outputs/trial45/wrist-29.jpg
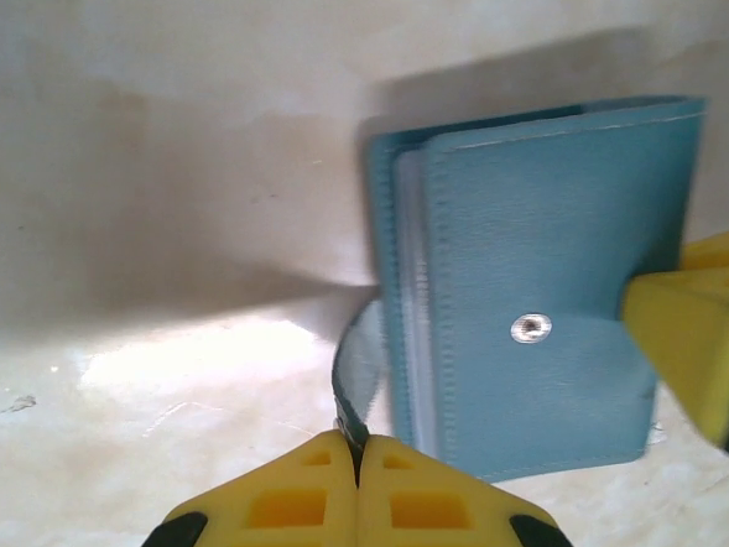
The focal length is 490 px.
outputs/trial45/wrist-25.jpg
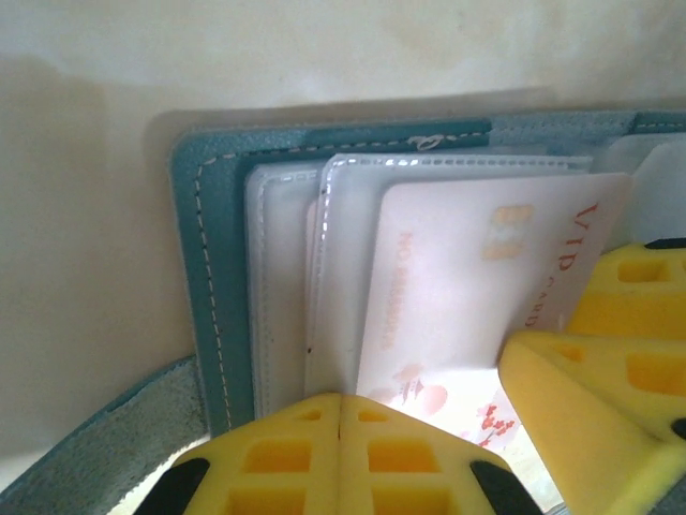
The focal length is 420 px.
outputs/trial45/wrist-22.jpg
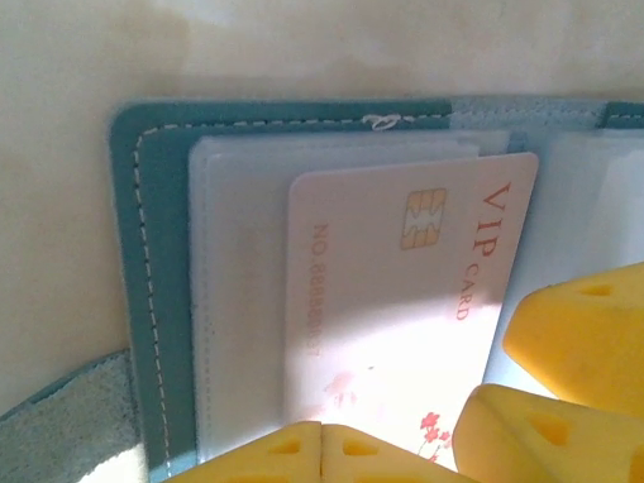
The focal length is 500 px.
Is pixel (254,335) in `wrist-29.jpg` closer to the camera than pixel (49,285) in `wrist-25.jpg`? No
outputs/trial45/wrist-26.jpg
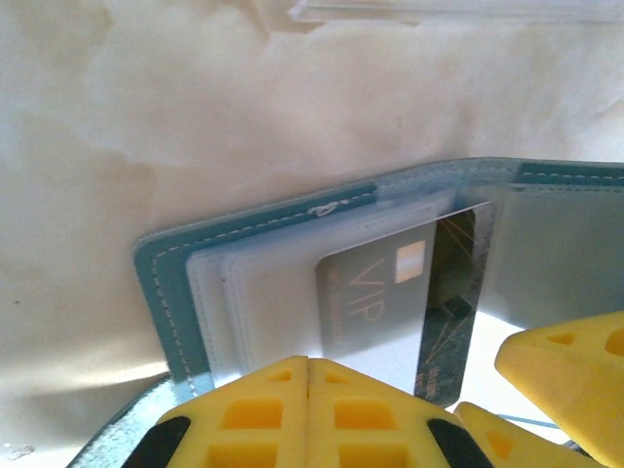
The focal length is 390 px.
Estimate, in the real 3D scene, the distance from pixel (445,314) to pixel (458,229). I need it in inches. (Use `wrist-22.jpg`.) 0.8 inches
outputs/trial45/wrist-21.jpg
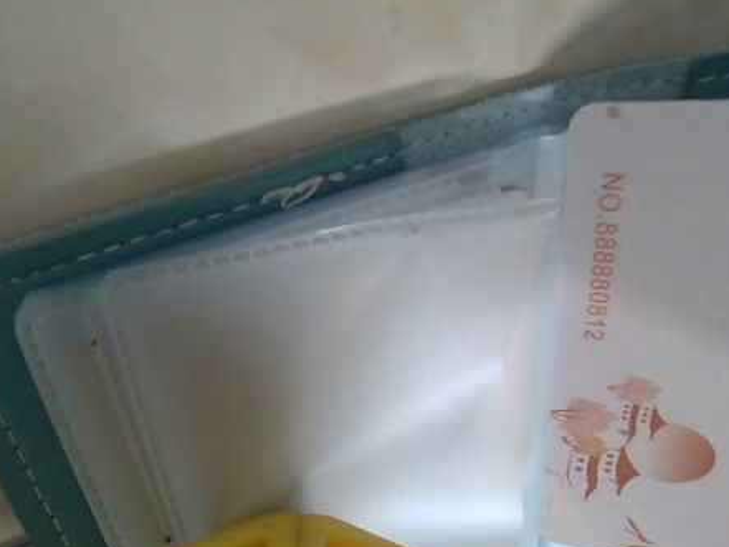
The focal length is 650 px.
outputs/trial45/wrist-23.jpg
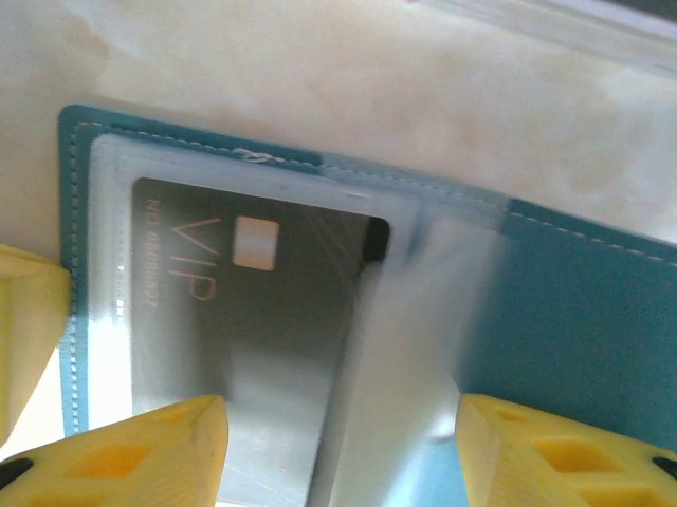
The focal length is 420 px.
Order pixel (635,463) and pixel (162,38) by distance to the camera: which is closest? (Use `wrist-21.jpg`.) Pixel (162,38)
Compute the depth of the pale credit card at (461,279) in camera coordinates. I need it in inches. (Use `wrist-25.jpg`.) 3.4 inches
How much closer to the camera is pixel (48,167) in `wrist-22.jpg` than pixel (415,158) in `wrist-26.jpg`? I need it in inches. 1.2 inches
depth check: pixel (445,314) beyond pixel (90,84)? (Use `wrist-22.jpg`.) Yes
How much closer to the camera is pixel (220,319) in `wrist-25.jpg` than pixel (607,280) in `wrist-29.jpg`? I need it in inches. 2.0 inches
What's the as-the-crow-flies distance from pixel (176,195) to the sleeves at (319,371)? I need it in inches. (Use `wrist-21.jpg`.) 1.2 inches
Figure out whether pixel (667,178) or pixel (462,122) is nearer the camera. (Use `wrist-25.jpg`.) Pixel (462,122)
